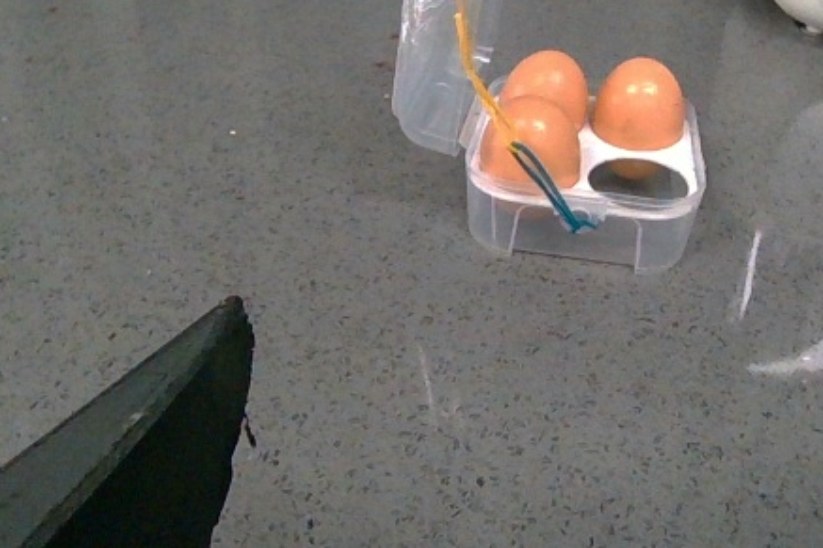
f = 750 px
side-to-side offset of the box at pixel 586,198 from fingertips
right by 2.9 centimeters

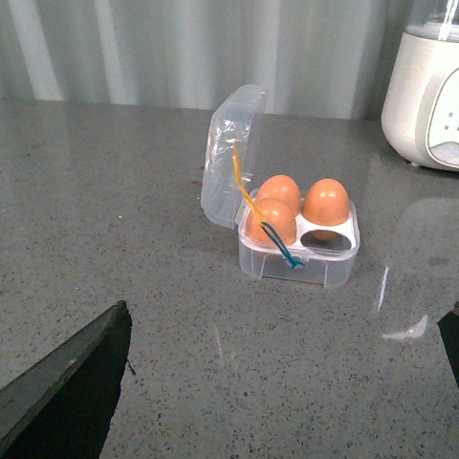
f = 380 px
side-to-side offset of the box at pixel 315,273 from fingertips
right by 4.2 centimeters

